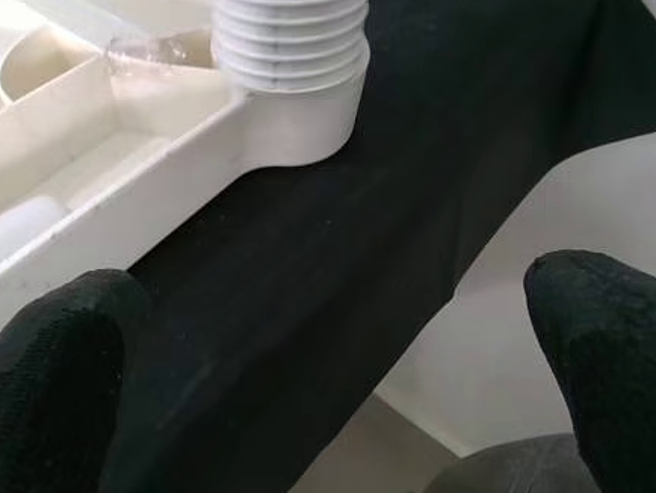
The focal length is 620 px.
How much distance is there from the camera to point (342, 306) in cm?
23.9

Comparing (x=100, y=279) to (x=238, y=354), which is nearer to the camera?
(x=100, y=279)

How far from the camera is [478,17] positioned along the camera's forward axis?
0.349 metres

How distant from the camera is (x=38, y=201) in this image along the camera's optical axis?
202mm

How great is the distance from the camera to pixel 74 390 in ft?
0.241

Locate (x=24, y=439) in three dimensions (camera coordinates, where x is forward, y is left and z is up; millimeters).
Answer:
(63, 31, -20)

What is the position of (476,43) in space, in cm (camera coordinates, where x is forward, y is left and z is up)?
(33.4, -8.1, 11.1)

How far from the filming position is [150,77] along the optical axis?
238 millimetres

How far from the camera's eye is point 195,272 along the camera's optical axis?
0.220 m

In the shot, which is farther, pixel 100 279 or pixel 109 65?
pixel 109 65

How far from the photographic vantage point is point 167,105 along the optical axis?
247 millimetres

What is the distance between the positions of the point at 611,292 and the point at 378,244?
0.543ft

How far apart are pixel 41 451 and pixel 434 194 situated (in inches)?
9.30

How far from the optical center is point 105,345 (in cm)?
8.3

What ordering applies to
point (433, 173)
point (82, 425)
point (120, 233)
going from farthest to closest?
point (433, 173), point (120, 233), point (82, 425)

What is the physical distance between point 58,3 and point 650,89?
0.373 m

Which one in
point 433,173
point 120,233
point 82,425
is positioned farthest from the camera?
point 433,173

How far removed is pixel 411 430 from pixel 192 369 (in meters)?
0.727

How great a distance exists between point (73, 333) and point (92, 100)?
18.8 cm

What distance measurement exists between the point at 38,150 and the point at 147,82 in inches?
1.95

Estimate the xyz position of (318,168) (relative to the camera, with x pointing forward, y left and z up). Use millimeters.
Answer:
(261, 4, 33)

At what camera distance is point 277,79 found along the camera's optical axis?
0.221 meters

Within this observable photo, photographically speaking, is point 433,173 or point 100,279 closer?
point 100,279
